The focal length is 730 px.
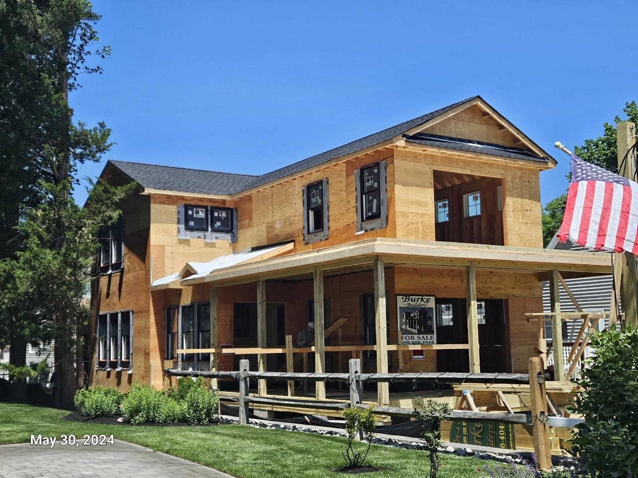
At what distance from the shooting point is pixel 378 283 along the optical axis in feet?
51.8

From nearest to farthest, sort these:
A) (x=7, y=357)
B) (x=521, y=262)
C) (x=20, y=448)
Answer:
(x=20, y=448) → (x=521, y=262) → (x=7, y=357)

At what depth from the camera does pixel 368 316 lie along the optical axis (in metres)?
20.4

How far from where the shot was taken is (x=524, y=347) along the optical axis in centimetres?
2130

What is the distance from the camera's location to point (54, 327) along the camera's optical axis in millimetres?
25750

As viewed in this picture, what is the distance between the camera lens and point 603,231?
9.12m

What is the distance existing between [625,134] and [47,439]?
35.4ft

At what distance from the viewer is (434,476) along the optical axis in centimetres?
876

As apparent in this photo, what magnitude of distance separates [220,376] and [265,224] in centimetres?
734

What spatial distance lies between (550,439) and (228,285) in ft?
35.8

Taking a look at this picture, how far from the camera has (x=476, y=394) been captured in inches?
719

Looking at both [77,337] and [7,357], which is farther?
[7,357]

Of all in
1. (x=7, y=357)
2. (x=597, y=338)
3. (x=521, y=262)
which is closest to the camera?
(x=597, y=338)

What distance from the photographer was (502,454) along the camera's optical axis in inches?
436

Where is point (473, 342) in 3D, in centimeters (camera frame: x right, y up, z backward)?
(351, -236, -1669)

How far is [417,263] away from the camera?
57.0ft

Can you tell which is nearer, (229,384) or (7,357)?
(229,384)

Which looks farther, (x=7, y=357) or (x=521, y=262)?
(x=7, y=357)

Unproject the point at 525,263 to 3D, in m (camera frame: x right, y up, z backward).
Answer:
(5.11, -0.61, -18.09)

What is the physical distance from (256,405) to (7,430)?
5.54m

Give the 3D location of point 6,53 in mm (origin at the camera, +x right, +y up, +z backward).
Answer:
(-11500, 6827, -26969)

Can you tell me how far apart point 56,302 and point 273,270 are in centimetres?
1042

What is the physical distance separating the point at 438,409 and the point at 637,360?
2.92 meters
